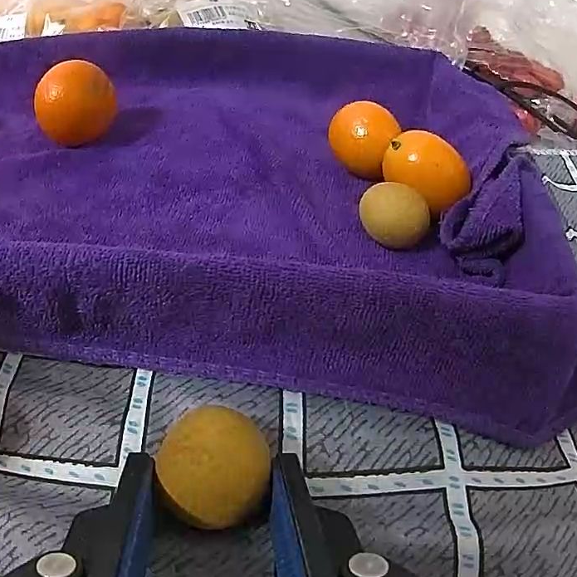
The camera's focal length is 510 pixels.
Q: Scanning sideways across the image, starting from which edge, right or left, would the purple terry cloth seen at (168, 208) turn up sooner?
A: left
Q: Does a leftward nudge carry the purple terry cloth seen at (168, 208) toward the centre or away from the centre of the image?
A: away from the centre
